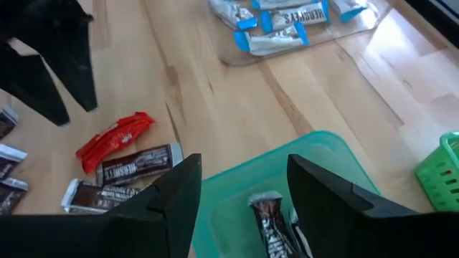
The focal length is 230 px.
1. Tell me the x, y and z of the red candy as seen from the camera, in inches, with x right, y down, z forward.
(-4.6, 0.5, 9.1)
